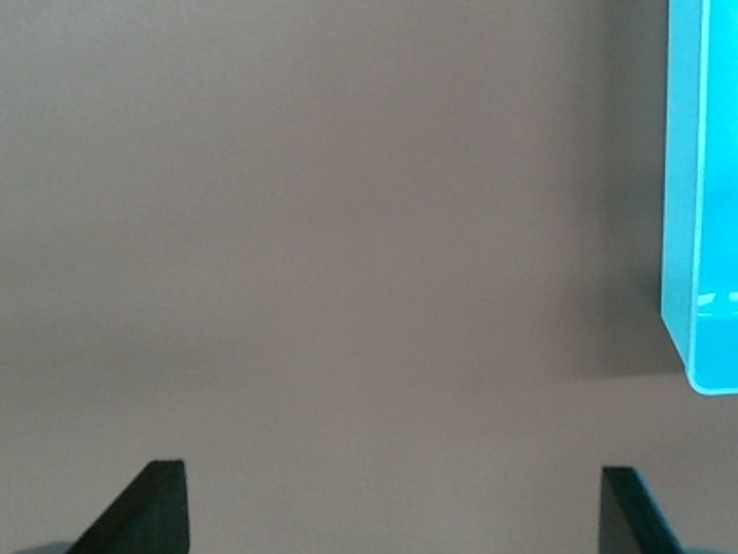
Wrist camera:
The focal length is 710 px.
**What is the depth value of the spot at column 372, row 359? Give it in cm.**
51.6 centimetres

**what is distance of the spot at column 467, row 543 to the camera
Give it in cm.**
56.2 centimetres

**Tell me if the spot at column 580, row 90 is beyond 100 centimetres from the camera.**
Nope

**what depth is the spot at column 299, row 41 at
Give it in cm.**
44.6 centimetres

